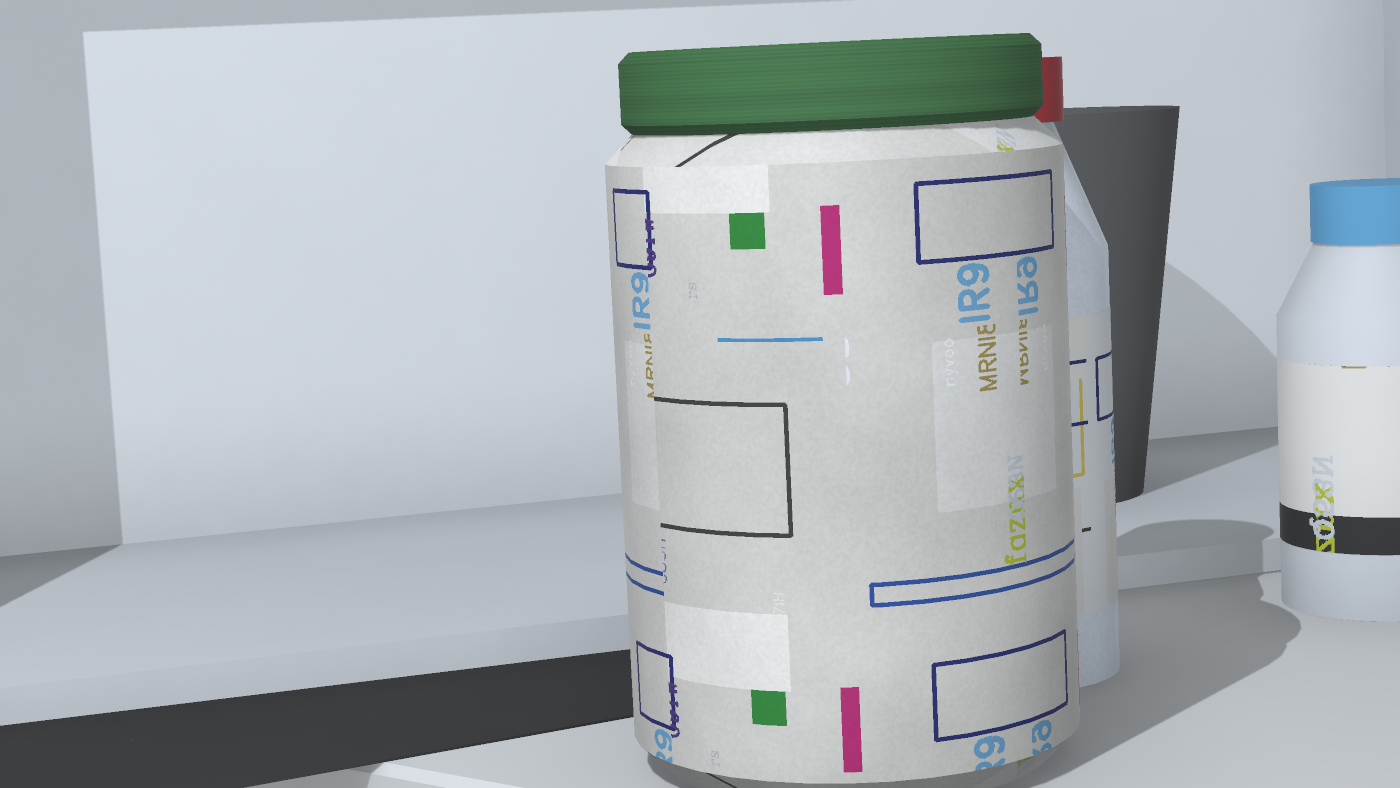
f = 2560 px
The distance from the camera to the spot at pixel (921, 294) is 433 millimetres.
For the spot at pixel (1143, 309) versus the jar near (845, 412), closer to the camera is the jar near (845, 412).
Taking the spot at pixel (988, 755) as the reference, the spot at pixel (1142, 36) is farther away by 330 millimetres.
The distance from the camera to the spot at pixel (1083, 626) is 522 millimetres.
